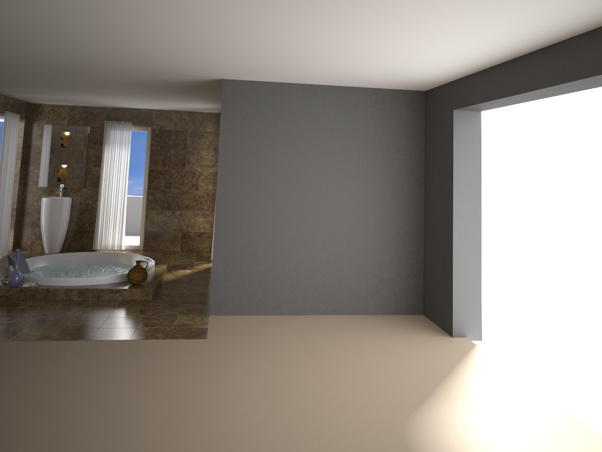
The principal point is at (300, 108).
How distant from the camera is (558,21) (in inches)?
120

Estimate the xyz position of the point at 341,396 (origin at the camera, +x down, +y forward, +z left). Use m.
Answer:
(2.00, 3.53, -0.28)

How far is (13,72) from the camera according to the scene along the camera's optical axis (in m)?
5.64

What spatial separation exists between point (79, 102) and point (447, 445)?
747cm

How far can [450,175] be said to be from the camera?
5.13m

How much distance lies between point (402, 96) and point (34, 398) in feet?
14.3

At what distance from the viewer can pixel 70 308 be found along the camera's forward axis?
17.6 ft

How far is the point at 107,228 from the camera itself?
28.8 ft

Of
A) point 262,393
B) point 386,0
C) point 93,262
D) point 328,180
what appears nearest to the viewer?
point 386,0

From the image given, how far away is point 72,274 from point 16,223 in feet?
8.82

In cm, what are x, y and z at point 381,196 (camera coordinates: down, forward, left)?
(98, 569, -90)

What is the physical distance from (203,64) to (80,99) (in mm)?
4079

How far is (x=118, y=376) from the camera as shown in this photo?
3722mm

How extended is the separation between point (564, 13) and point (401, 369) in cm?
295

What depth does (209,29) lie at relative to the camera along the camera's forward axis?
3.54m

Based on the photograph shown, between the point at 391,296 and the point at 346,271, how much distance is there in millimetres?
576

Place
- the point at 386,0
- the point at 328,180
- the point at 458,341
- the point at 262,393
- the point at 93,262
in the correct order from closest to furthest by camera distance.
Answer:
the point at 386,0 → the point at 262,393 → the point at 458,341 → the point at 328,180 → the point at 93,262

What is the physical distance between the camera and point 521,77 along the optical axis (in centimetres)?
396

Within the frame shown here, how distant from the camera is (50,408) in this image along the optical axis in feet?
10.5

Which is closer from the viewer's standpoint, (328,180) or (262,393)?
(262,393)

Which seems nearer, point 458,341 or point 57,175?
point 458,341

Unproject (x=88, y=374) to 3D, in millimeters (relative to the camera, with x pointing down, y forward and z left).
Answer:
(1955, 3752, 1569)

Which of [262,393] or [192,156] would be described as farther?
[192,156]
